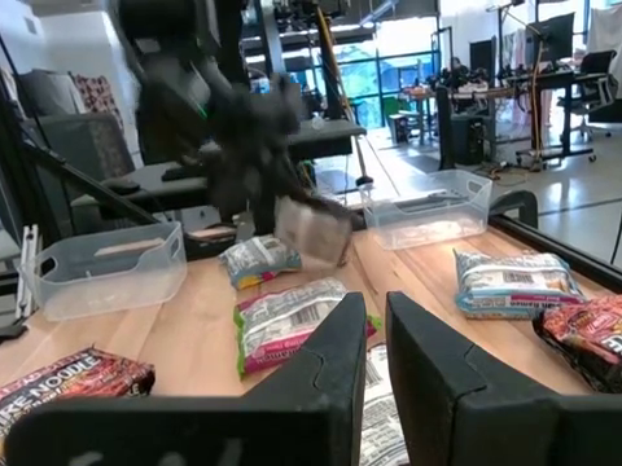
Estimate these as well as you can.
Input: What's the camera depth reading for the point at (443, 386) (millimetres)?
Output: 67 millimeters or so.
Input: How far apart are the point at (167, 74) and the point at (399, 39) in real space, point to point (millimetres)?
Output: approx 4826 millimeters
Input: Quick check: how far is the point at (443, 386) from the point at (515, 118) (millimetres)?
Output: 5259 millimeters or so.
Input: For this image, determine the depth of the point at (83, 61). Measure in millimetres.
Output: 2931 millimeters.
